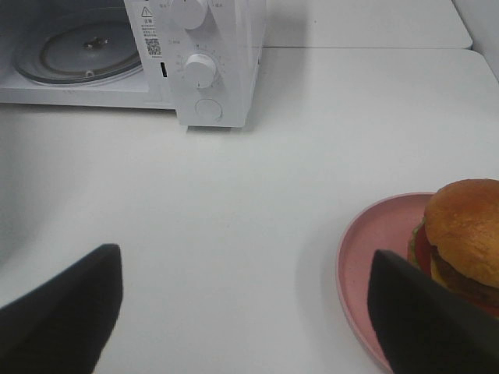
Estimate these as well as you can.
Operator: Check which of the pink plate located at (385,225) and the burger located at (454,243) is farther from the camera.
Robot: pink plate
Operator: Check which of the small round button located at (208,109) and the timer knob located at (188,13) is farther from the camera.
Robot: small round button
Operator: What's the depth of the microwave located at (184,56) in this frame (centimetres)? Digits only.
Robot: 45.8
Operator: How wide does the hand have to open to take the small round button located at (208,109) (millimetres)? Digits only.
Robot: 34
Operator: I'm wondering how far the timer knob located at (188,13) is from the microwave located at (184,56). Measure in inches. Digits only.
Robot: 2.5
